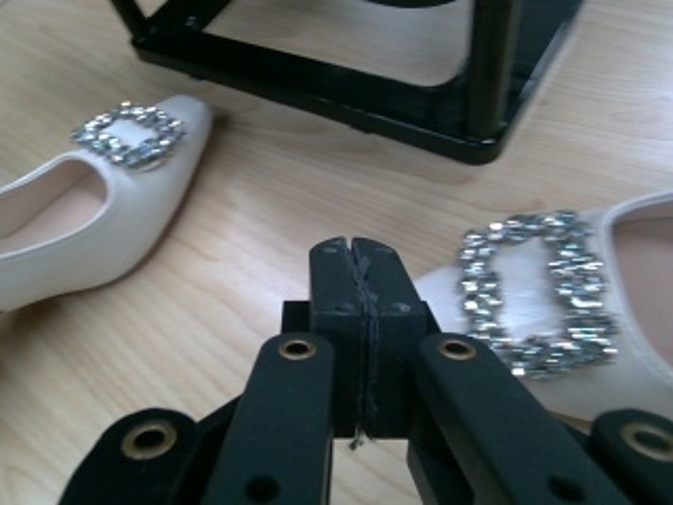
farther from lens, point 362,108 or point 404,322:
point 362,108
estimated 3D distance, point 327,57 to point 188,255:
0.150 m
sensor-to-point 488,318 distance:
0.147 m
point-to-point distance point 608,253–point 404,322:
0.096 m
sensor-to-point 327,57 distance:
0.282 m
